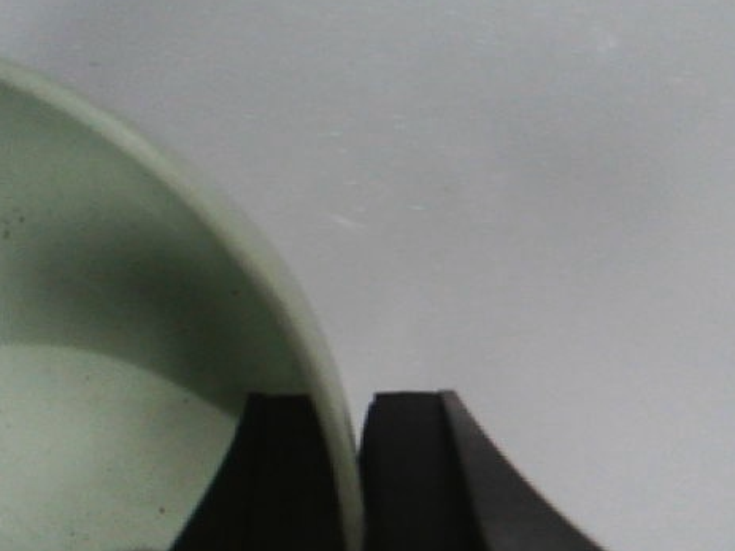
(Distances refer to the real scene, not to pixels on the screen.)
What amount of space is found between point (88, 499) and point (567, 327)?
14.2 centimetres

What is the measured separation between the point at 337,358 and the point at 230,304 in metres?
0.095

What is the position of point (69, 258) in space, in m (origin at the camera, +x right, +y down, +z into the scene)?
(-0.058, -0.003, 0.150)

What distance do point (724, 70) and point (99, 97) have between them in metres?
0.191

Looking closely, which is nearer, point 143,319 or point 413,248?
point 143,319

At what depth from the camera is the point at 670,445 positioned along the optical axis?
0.233 meters

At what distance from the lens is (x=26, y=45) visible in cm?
24.9

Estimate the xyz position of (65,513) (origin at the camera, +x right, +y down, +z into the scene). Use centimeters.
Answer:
(-6.1, 4.8, 15.8)

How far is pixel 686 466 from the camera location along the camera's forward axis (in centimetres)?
23.3

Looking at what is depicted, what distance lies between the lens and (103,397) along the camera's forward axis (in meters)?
0.158

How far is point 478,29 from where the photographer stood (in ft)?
0.775

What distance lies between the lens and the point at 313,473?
3.56 inches

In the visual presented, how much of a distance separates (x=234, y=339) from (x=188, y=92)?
120 mm

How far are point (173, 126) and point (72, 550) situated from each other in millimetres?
136

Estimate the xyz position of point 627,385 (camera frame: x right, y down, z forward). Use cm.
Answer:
(7.6, 3.2, 23.4)

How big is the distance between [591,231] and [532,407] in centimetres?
5.5

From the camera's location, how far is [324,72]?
24.1cm

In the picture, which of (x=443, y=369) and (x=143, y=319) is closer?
(x=143, y=319)

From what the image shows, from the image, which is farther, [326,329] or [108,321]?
[326,329]

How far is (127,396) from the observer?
0.158m

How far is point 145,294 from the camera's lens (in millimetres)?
153
